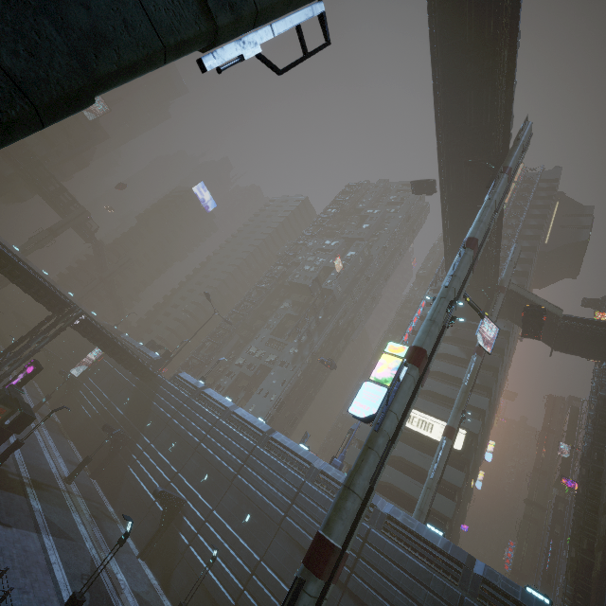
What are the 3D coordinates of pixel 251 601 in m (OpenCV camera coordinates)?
(-3.52, 20.37, 20.66)

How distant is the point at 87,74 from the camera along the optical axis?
3.30 m

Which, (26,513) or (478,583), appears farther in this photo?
(26,513)

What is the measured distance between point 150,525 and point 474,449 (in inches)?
1378

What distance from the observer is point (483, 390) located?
37094mm

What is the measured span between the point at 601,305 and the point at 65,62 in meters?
63.5

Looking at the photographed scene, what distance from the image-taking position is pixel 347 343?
6303cm

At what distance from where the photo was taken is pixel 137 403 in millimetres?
38750

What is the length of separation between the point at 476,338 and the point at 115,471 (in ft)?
152

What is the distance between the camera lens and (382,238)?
226 feet

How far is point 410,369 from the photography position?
14367 mm

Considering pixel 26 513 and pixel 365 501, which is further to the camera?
pixel 26 513

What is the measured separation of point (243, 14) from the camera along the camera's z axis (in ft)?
14.7

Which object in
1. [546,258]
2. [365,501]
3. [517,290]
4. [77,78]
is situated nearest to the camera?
[77,78]

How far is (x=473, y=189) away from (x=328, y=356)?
3795 centimetres

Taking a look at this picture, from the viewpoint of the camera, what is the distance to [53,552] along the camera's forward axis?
18734mm

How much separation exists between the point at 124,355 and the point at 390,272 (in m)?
57.2

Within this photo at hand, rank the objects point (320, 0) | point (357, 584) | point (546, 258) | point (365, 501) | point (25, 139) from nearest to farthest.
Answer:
point (320, 0) → point (365, 501) → point (357, 584) → point (546, 258) → point (25, 139)

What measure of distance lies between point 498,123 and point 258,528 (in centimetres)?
3810

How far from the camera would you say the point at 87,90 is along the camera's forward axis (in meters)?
3.33

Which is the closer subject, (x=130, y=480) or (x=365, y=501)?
(x=365, y=501)

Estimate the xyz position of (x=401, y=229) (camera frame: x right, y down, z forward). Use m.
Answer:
(23.88, -17.71, 73.12)

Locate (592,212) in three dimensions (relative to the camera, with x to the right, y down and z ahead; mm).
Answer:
(51643, -16144, 54094)
